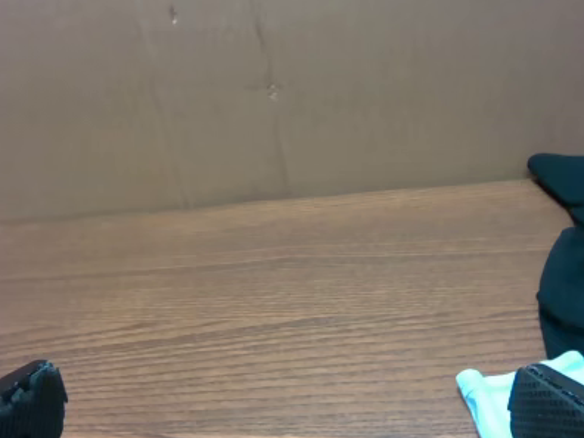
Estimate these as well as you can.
### Are the gripper fingertips closer than 10 cm to the white garment at (485, 391)? (Y/N)
N

